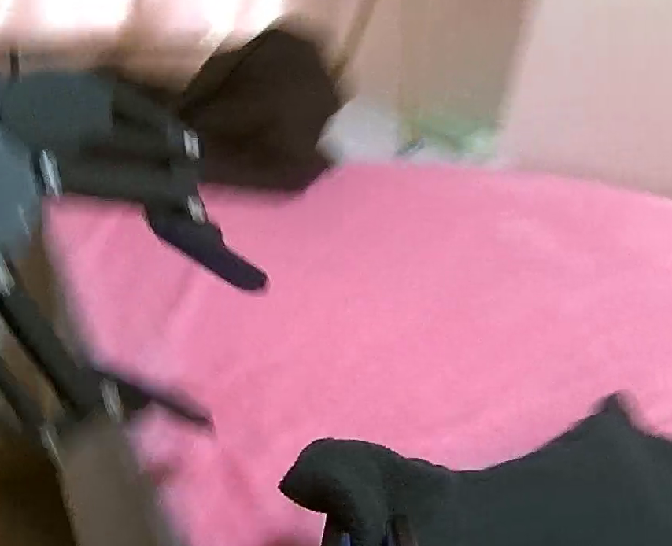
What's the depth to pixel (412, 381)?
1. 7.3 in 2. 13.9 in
2.
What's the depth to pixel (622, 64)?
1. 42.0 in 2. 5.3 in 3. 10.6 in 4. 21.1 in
1.
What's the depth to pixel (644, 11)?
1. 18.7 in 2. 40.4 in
2.
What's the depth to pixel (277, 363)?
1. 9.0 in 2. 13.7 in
2.
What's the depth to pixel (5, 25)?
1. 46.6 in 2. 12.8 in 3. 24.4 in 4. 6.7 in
1.
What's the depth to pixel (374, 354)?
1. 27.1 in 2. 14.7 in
2.
